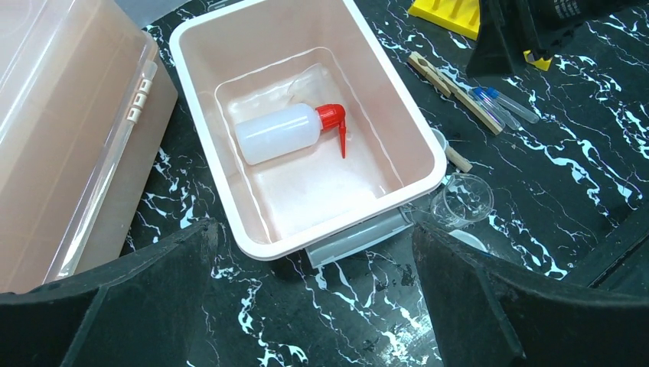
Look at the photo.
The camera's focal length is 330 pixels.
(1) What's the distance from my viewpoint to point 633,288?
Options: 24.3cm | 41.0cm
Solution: 41.0cm
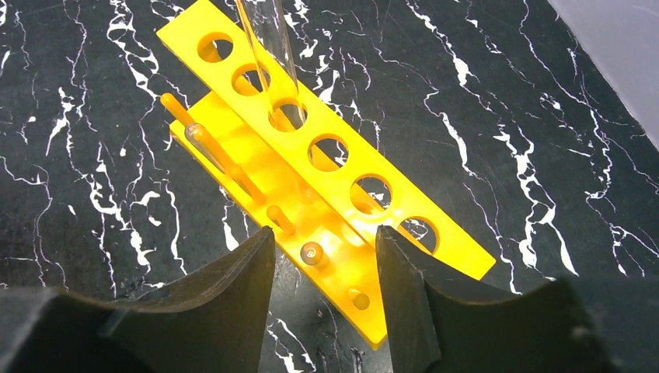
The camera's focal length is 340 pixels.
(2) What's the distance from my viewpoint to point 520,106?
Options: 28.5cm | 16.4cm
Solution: 28.5cm
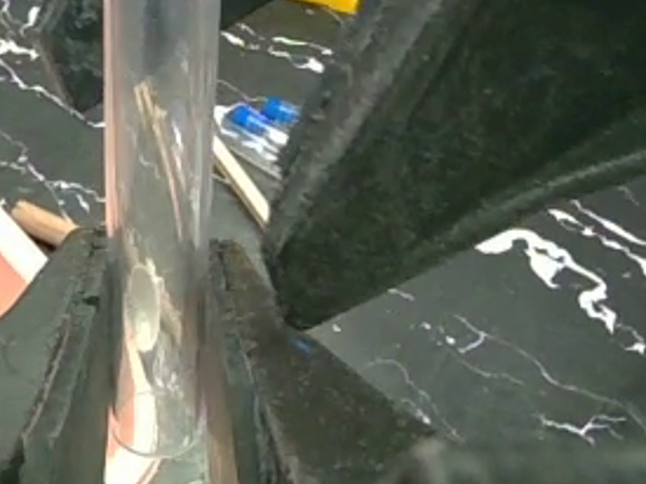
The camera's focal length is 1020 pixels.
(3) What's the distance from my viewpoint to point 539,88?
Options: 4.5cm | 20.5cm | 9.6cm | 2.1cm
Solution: 9.6cm
